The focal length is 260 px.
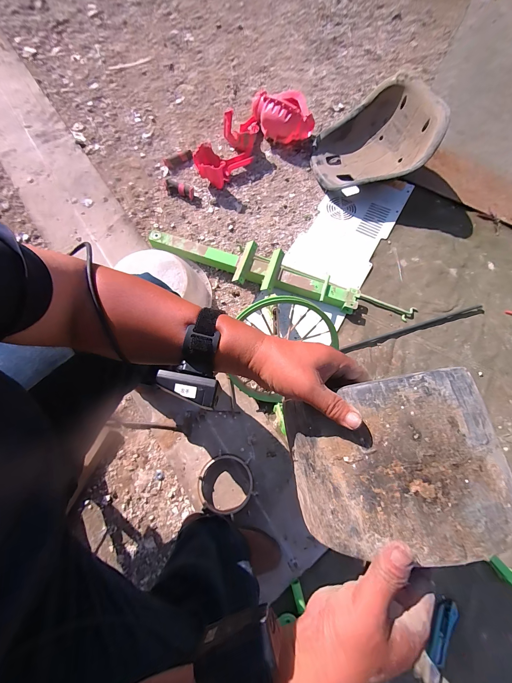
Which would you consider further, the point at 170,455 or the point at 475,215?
the point at 475,215

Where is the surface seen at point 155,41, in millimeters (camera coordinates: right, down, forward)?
(-487, -1448, 1232)

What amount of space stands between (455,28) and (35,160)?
2.047m

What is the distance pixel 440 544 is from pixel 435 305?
2.815ft

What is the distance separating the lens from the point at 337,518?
0.267 meters

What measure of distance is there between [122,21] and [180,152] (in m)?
0.917

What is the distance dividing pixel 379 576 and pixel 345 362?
7.24 inches

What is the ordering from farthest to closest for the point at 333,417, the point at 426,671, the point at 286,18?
the point at 286,18, the point at 426,671, the point at 333,417

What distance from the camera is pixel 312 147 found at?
1.047 metres

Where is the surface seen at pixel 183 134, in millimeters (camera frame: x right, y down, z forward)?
(-313, -894, 1104)

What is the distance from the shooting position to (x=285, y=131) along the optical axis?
1004 mm

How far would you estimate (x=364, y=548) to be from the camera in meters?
0.247

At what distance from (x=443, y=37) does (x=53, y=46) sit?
1906 mm

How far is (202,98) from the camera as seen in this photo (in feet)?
3.710

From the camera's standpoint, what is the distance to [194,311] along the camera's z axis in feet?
0.927

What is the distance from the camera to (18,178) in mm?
1002

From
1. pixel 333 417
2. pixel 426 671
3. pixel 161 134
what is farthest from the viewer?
pixel 161 134

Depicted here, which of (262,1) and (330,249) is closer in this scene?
(330,249)

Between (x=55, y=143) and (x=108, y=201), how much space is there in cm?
40.3

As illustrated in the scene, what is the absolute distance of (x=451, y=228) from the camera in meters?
0.968

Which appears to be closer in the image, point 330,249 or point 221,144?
point 330,249

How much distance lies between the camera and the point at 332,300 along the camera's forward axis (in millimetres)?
843

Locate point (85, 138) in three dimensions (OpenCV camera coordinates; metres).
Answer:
(-0.731, -0.870, 1.095)
